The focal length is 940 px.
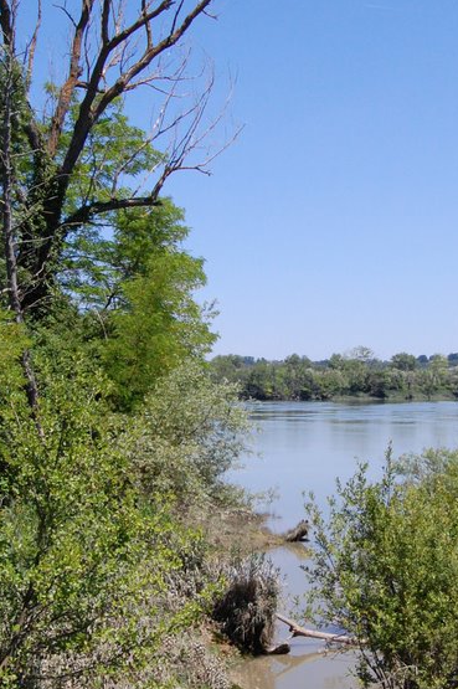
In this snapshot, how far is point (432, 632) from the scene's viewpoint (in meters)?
9.89

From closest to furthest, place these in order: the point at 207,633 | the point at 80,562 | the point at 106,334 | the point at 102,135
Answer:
the point at 80,562
the point at 207,633
the point at 106,334
the point at 102,135

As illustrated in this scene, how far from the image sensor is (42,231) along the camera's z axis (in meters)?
23.9

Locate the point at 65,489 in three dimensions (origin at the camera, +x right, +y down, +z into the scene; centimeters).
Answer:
(-166, 148, 971)

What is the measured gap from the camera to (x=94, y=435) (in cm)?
1372

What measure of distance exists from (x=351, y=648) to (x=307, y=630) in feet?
30.1

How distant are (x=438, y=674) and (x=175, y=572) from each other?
29.0ft

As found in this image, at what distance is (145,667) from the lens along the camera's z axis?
989 centimetres

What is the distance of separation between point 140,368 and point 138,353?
14.6 inches

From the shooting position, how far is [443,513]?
10839 millimetres

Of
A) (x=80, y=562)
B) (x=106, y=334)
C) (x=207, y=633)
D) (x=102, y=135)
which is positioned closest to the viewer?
(x=80, y=562)

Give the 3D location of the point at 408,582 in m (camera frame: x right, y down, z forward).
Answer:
(1.97, 2.61, 10.22)

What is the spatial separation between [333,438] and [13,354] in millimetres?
47229

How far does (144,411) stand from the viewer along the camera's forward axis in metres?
21.2

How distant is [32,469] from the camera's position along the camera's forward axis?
32.5 feet

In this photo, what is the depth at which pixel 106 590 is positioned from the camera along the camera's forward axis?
986 centimetres

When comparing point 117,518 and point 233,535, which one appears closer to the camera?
point 117,518

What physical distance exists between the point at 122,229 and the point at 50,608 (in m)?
20.7

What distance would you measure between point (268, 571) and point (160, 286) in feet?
26.0

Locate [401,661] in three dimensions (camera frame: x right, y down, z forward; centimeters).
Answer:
(190, 349, 1028)

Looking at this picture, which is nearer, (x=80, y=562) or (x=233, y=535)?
(x=80, y=562)

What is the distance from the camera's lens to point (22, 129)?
25248 millimetres

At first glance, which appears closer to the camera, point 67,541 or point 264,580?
point 67,541
